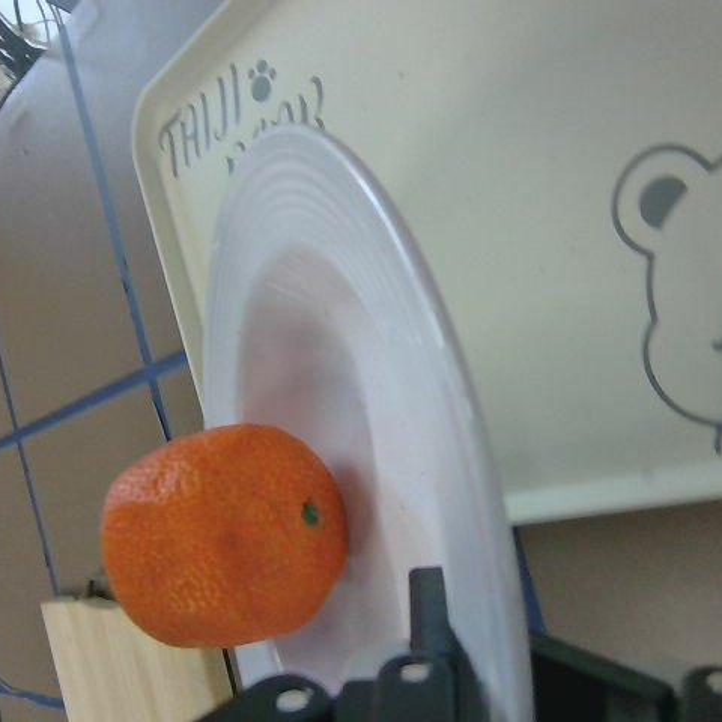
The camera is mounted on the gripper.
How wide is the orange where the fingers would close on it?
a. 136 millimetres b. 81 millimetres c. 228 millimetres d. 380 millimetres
b
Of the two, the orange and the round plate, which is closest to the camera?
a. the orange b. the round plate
a
